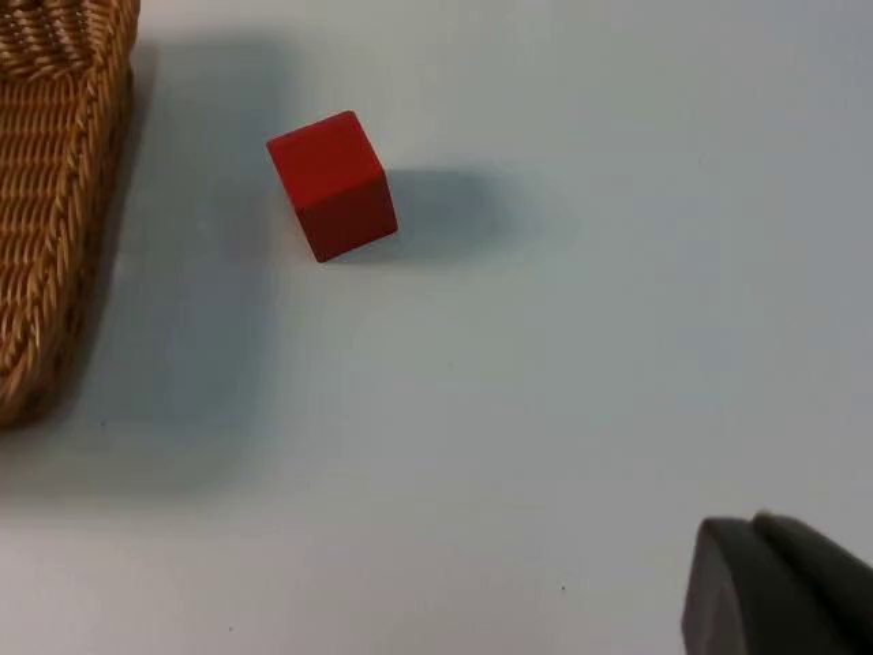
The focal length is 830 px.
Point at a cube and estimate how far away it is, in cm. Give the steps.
Location: (329, 167)
Edges: (311, 125), (362, 244)
Size in pixels = sqrt((362 - 311)^2 + (244 - 125)^2) = 129 px
Actual size: about 6.7 cm
Distance = focal length * actual size / size in pixels = 830 * 6.7 / 129 = 43.1 cm
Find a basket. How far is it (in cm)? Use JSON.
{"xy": [64, 48], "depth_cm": 51.0}
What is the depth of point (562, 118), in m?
0.49
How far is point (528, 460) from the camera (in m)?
0.39
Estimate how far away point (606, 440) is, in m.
0.39
